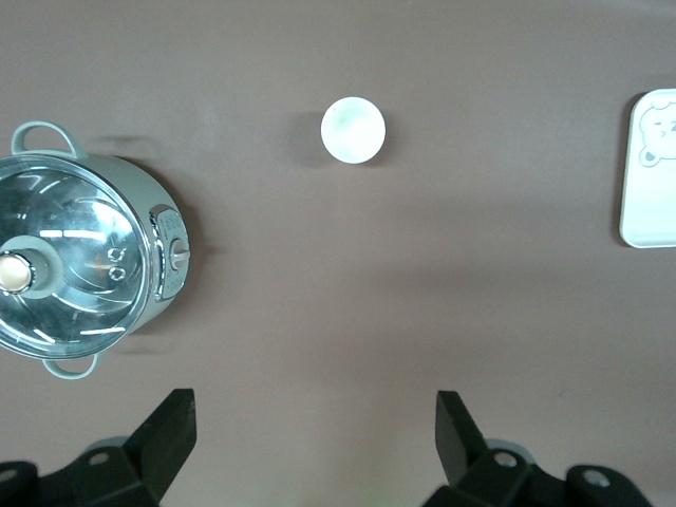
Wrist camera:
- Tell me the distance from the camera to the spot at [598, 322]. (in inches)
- approx. 25.0 inches
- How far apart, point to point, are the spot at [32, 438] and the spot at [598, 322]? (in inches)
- approx. 36.4 inches
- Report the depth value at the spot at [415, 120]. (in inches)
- approx. 22.5 inches
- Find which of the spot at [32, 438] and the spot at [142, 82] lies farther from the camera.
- the spot at [32, 438]
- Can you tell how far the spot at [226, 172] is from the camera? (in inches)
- approx. 22.9 inches
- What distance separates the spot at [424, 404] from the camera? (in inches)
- approx. 25.9 inches
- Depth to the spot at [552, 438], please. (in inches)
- approx. 26.5 inches
